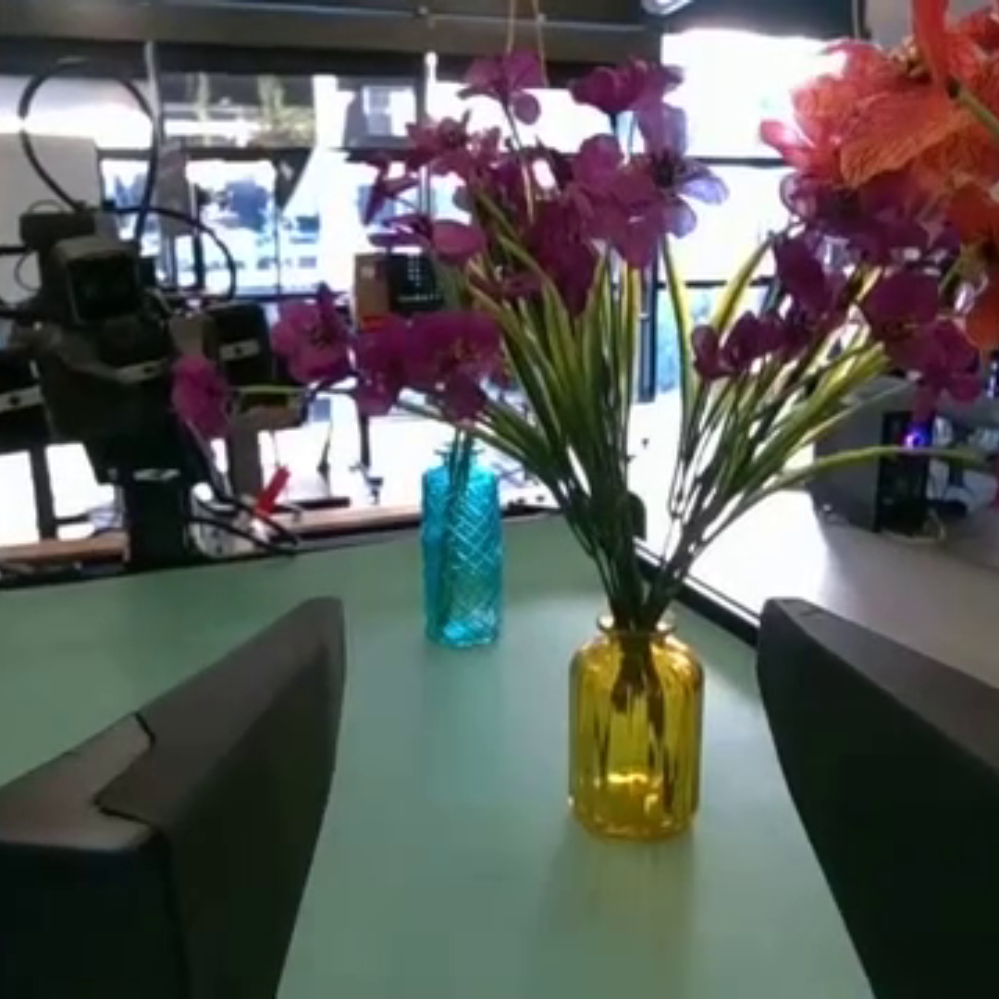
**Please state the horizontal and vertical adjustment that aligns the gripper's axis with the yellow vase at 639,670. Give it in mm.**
The gripper should go 52 mm right and 151 mm down.

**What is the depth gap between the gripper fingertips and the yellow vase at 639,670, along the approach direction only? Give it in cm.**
I'd say 24.1 cm.

